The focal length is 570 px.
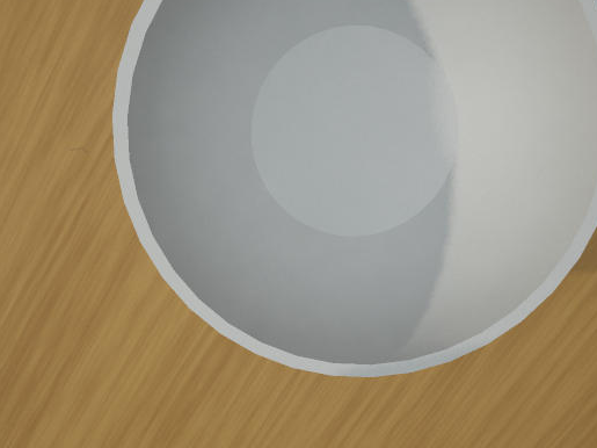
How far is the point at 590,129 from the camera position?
116 mm

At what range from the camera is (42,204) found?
6.20 inches

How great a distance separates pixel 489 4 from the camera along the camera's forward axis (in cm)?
12.5

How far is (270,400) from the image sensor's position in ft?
0.550

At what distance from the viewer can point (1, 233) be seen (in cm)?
16.0

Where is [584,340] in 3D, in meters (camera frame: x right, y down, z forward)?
(0.082, 0.033, 0.160)

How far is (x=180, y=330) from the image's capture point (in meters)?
0.164

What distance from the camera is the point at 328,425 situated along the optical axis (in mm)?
169

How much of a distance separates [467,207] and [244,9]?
72 mm

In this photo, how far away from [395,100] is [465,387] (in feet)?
0.279

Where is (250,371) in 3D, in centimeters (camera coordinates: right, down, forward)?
(-1.4, 4.3, 16.6)

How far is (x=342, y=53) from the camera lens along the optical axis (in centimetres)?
14.2

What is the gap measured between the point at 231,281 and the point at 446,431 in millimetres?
84
